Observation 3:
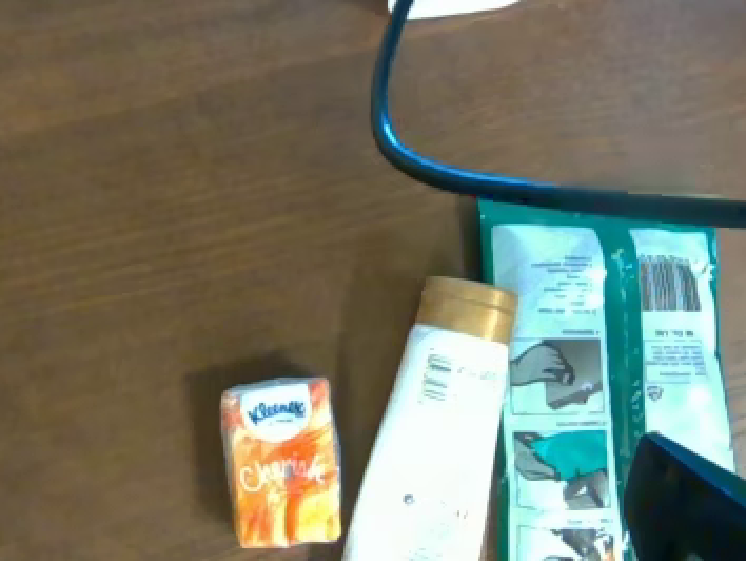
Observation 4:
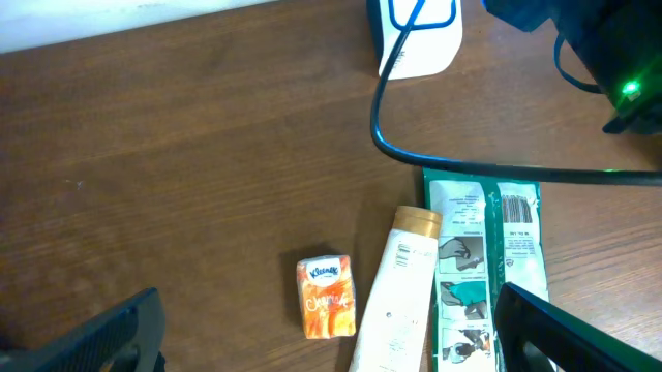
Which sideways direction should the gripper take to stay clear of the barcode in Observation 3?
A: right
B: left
B
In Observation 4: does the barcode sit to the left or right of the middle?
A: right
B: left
A
